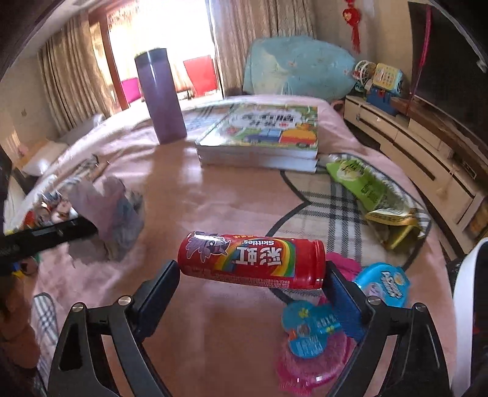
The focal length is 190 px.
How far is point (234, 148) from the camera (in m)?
0.230
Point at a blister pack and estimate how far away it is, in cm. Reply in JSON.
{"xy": [314, 333], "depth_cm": 8.8}
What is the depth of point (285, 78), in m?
1.144
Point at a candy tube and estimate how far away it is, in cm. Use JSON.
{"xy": [253, 260], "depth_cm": 10.1}
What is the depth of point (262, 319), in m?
0.113
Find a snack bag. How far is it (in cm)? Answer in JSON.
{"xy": [369, 189], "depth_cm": 15.0}
